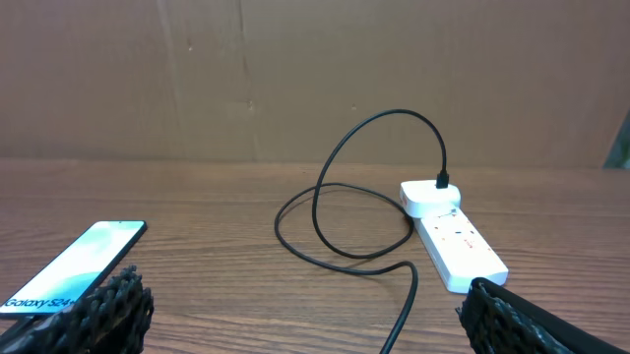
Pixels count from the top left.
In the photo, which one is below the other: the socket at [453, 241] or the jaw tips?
The jaw tips.
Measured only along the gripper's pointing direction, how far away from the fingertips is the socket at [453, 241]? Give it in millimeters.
225
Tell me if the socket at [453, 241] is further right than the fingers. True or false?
True.
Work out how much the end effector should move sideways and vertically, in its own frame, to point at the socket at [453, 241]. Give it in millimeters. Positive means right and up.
157, -145
